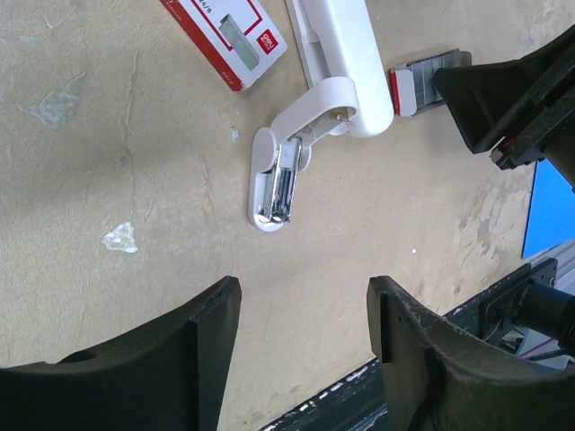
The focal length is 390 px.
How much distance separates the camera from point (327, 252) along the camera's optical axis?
0.30 m

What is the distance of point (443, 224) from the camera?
0.37 meters

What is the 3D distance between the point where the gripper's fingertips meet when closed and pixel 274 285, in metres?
0.13

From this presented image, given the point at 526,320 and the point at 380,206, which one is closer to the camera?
the point at 380,206

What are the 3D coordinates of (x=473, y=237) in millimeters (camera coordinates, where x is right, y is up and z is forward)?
(210, -25, 415)

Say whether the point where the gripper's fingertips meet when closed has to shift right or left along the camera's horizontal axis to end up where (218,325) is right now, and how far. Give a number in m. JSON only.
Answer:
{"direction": "left", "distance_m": 0.029}

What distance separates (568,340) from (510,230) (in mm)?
144

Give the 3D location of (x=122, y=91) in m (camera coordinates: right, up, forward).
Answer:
(-0.080, 0.061, 0.198)

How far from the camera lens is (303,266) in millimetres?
287

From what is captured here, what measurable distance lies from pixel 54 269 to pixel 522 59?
290mm

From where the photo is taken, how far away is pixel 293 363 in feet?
1.00

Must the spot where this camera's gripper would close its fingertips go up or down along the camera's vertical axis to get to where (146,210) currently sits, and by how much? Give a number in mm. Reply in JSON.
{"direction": "up", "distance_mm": 29}

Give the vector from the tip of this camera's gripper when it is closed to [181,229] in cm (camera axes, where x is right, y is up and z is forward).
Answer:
(-6.9, 1.8, 8.3)

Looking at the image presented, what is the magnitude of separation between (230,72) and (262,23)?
1.24 inches

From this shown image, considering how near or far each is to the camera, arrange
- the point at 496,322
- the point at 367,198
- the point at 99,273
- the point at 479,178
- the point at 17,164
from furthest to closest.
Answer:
the point at 496,322
the point at 479,178
the point at 367,198
the point at 99,273
the point at 17,164

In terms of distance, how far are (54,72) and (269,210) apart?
125 mm

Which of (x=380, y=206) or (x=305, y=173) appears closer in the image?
(x=305, y=173)

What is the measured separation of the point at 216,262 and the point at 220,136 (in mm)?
77

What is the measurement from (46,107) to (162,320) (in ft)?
0.44

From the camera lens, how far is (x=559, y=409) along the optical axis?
3.6cm

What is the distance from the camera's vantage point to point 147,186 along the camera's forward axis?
0.21 meters

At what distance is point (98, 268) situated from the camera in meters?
0.21

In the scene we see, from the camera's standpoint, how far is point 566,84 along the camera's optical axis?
0.687 feet

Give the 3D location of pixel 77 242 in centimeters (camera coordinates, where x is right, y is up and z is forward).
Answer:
(-10.4, -1.4, 20.3)

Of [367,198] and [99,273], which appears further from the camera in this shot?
[367,198]

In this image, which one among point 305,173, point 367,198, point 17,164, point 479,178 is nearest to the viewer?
point 17,164

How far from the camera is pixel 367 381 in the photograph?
1.183ft
